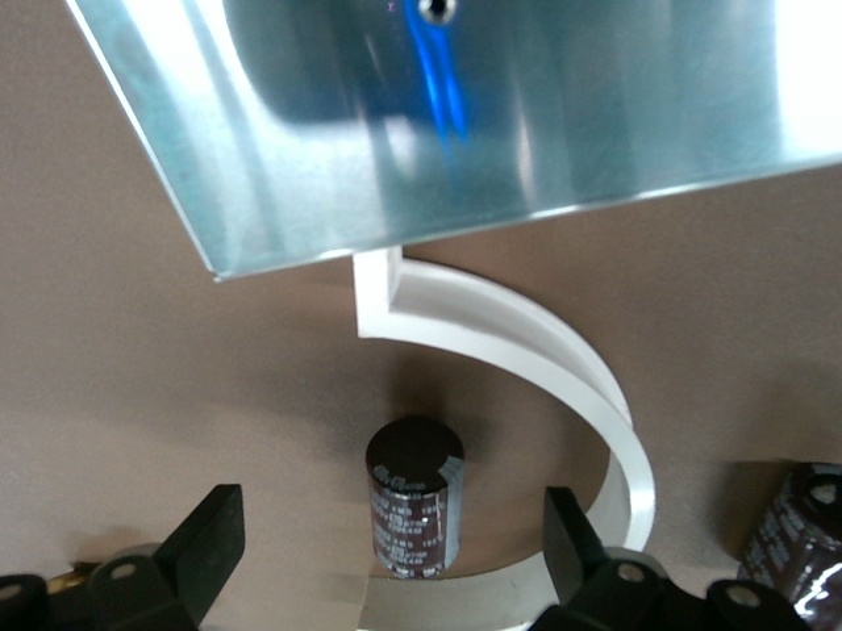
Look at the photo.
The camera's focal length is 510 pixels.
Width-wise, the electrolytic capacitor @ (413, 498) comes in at 27 millimeters.
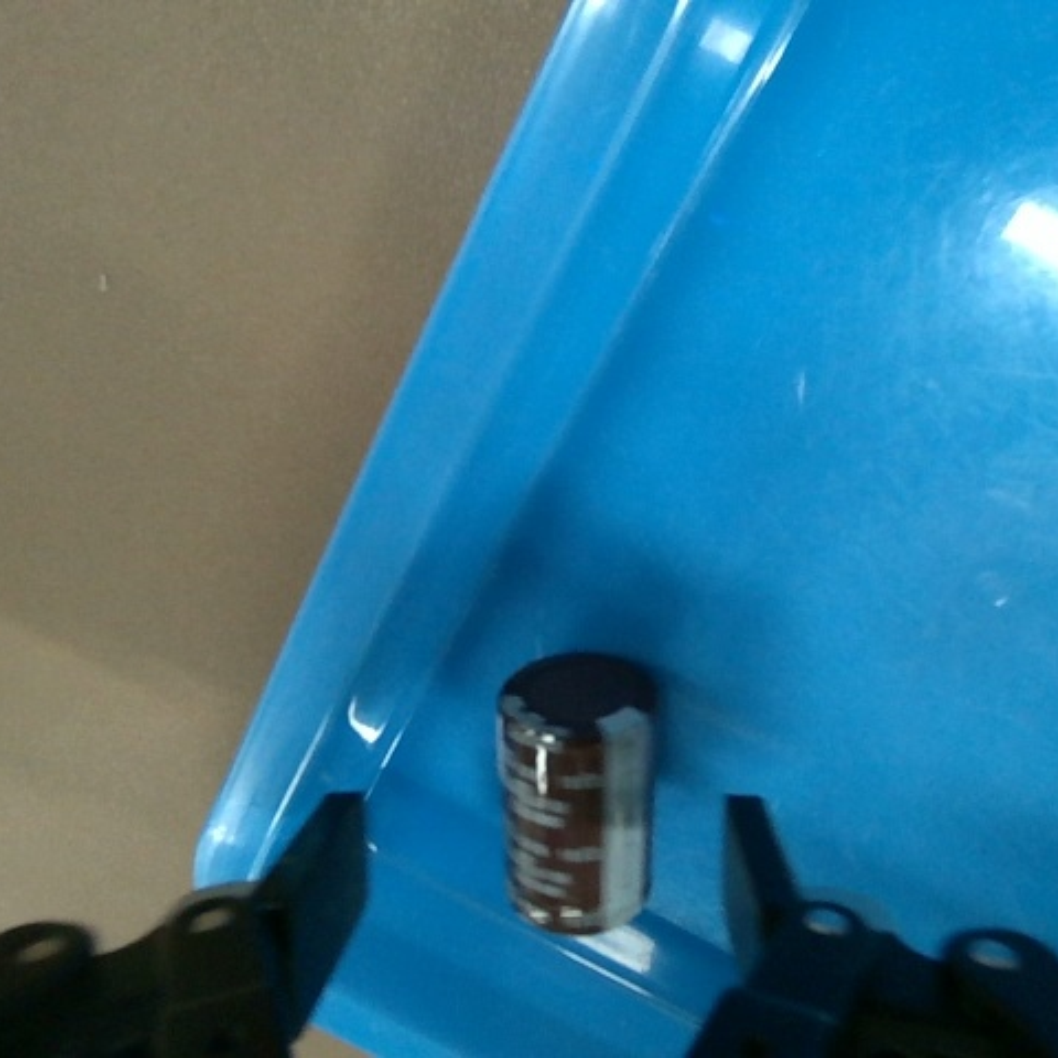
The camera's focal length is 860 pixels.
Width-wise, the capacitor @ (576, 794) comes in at 26 millimeters.
